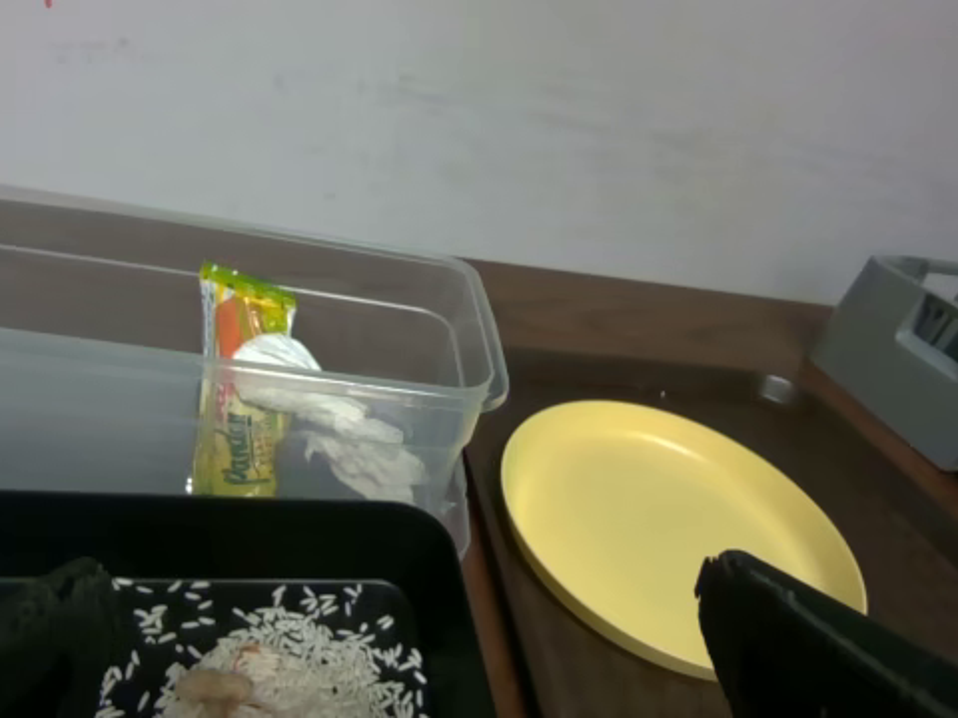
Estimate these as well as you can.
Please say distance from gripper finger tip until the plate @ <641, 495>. The gap is 30.8 cm.
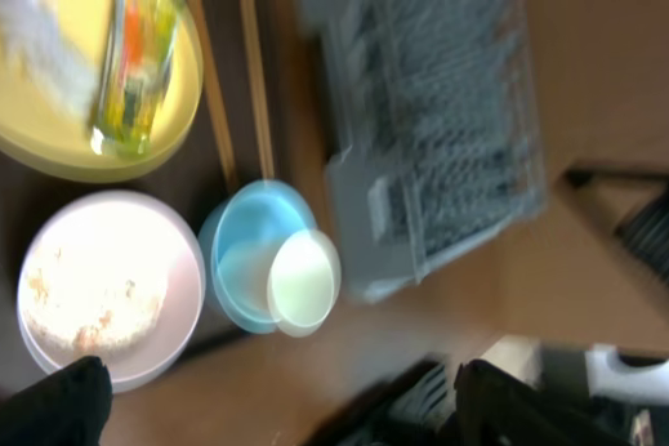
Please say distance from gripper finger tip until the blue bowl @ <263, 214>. The gap is 29.7 cm.
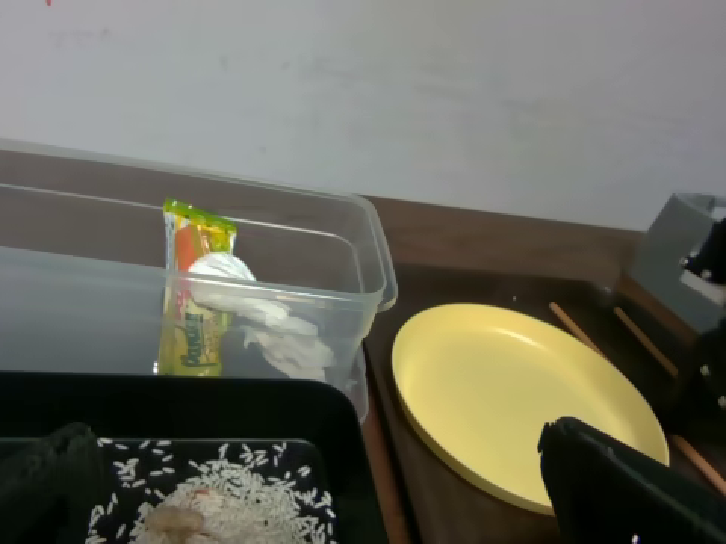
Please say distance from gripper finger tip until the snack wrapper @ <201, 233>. The gap is 26.8 cm.
